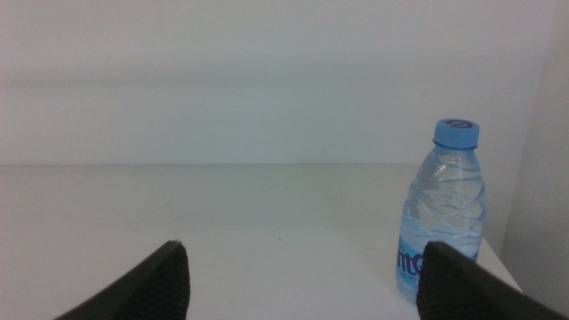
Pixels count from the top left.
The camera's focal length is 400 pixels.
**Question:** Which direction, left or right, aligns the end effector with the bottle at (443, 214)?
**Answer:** Right, no doubt.

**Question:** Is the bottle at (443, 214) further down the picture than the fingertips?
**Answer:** No.

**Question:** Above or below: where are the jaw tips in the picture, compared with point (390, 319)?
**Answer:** The jaw tips appear above point (390, 319) in the picture.

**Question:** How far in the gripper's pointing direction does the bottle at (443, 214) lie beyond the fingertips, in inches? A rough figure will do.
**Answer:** 7 in from the fingertips.

